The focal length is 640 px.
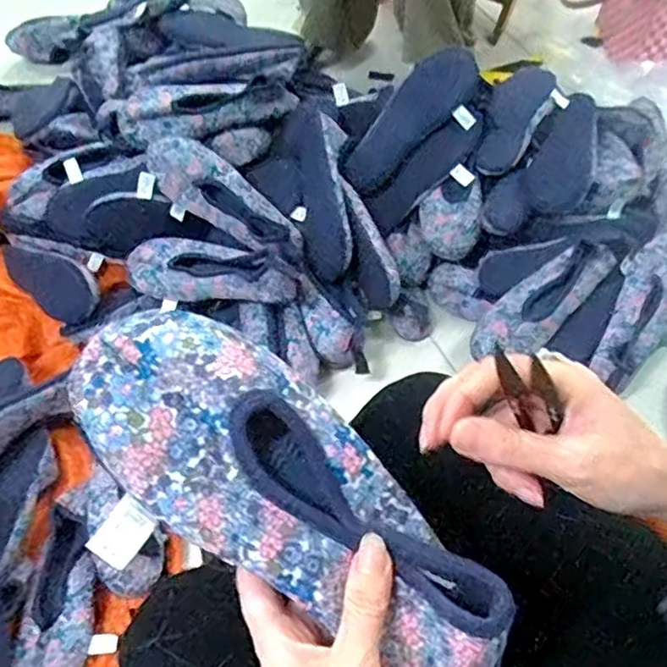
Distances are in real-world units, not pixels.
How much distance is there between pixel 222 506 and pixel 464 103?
87.8 centimetres

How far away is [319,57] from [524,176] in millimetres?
640

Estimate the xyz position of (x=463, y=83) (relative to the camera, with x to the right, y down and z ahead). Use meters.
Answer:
(0.206, -0.396, 1.011)

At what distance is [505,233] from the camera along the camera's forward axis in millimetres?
981

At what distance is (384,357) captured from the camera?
99.7 centimetres

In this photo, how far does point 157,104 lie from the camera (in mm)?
960

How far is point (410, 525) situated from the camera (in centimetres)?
33.0

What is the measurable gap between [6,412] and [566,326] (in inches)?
30.13

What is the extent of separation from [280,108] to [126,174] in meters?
0.266

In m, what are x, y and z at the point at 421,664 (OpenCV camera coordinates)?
(0.042, 0.160, 0.309)

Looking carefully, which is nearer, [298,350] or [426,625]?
[426,625]

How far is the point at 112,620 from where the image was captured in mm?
788

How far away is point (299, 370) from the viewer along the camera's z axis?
927mm

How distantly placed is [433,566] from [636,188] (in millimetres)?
919

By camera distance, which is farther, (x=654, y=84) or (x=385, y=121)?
(x=654, y=84)

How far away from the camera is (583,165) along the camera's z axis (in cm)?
102.1

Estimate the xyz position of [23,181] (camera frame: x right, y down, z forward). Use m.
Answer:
(-0.507, -0.248, 1.043)

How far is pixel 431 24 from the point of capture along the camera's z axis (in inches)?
47.29

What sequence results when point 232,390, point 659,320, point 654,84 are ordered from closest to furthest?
1. point 232,390
2. point 659,320
3. point 654,84

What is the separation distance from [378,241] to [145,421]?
2.312ft

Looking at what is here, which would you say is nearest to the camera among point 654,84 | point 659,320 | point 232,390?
point 232,390

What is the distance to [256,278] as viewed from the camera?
0.928 meters

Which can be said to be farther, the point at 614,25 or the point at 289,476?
the point at 614,25
